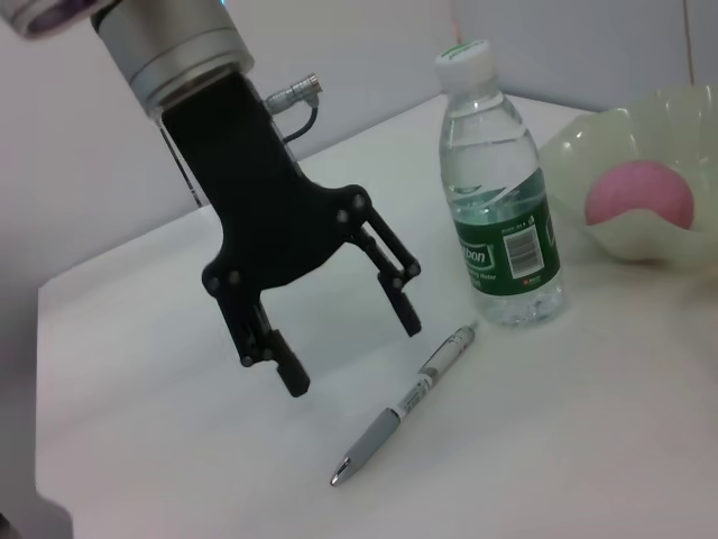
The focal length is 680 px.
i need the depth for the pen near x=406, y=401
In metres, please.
around 0.411 m
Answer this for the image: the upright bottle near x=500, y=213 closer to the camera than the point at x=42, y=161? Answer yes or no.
yes
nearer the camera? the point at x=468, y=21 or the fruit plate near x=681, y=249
the fruit plate near x=681, y=249
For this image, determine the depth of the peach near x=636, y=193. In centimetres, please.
around 44.5 cm
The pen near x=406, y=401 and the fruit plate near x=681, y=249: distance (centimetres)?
around 19.2 cm
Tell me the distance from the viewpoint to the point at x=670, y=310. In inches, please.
around 16.5 in
